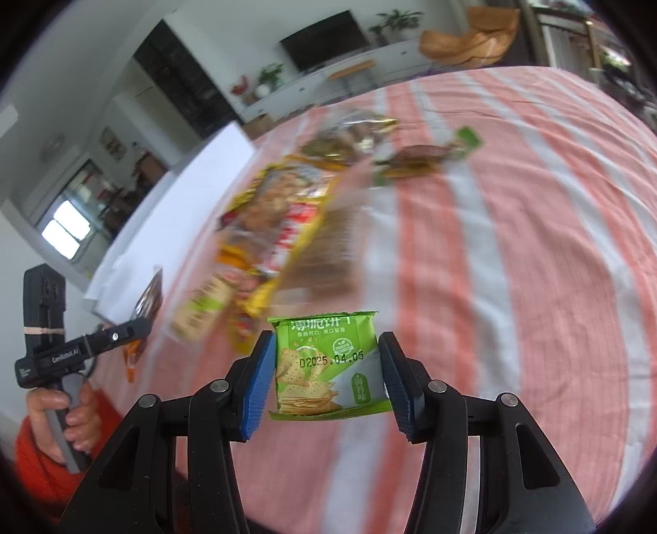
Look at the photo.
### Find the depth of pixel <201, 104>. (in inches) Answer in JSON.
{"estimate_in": 98.3}

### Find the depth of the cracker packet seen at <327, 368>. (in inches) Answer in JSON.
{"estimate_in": 4.2}

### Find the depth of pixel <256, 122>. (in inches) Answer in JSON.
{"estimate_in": 94.0}

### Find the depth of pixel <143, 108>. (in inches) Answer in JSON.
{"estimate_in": 110.0}

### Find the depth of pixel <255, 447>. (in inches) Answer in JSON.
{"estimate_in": 6.0}

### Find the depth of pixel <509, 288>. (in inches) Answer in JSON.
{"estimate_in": 4.9}

